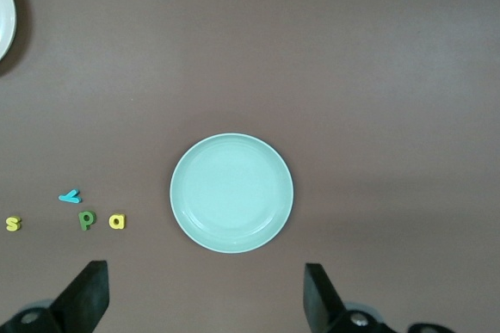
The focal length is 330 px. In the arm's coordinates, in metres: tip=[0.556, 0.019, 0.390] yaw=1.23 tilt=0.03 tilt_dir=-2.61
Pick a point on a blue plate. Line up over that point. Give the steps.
Blue plate: pixel (231, 190)
Going straight down, the gripper lands at: (228, 163)
Offset right in the picture ≈ 0.006 m
Offset up in the picture ≈ -0.046 m
Picture right, in the arm's axes = (cos(yaw), sin(yaw)) = (cos(1.23), sin(1.23)) = (0.334, 0.942)
Picture up, in the arm's axes = (-sin(yaw), cos(yaw)) = (-0.942, 0.334)
Move = offset right × picture right + offset up × picture up = 0.006 × (0.334, 0.942) + (-0.046) × (-0.942, 0.334) = (0.045, -0.010) m
New position = tip + move = (0.556, 0.019) + (0.045, -0.010) = (0.601, 0.009) m
Length of the move = √(0.045² + (-0.010)²) = 0.046 m
Lined up already (within 0.02 m)? 0.046 ≥ 0.02, so no
